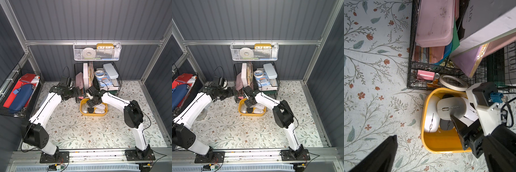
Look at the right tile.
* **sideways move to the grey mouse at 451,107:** Right 4 cm.
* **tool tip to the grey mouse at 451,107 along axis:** 15 cm.
